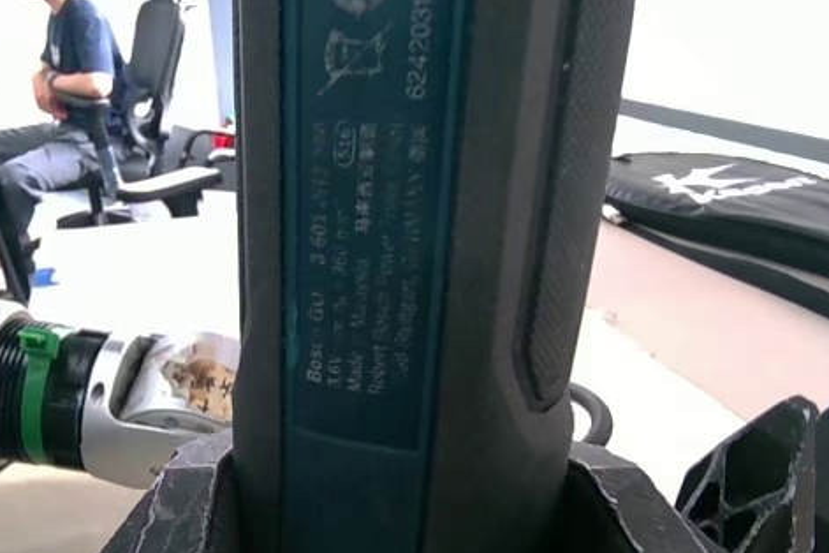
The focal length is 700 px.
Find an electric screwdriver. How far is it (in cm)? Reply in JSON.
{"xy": [430, 95], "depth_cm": 5.7}
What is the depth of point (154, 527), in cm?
6.8
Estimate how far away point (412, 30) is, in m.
0.056
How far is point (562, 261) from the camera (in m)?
0.062
